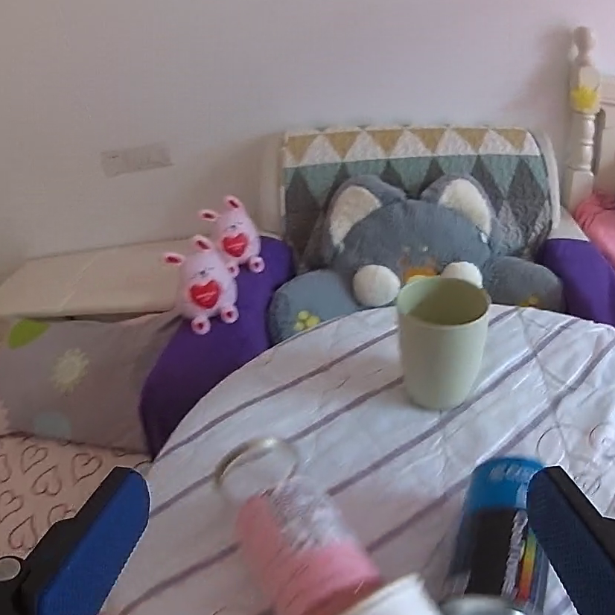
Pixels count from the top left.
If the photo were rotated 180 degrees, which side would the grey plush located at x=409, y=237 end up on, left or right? Left
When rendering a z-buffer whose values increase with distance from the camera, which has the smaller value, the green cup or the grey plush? The green cup
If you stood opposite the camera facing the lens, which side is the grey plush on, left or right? Left
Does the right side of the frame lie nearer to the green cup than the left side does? Yes
